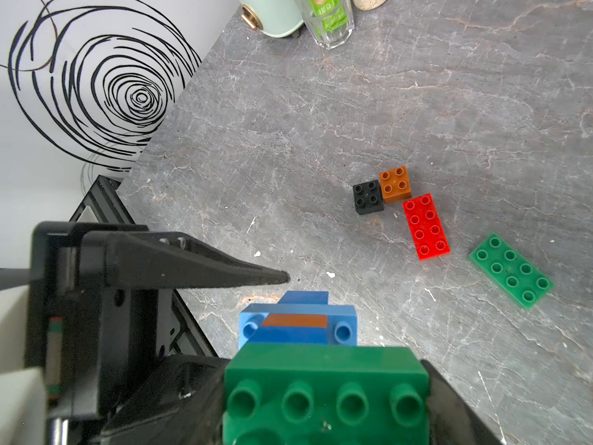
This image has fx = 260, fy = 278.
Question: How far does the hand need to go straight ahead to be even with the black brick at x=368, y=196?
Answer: Around 0.230 metres forward.

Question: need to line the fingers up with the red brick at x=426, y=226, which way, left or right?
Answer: Right.

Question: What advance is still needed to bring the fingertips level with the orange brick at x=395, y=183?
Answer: 0.228 metres more.

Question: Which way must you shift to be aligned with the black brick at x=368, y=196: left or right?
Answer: The black brick at x=368, y=196? right.

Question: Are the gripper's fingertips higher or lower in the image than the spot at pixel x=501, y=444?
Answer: The gripper's fingertips are higher in the image.

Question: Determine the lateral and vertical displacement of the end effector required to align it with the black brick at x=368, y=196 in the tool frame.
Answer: Go 0.050 metres right and 0.020 metres down.

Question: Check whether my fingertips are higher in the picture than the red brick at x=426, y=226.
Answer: No.

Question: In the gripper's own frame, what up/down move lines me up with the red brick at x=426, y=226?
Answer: It's 0.036 metres down.

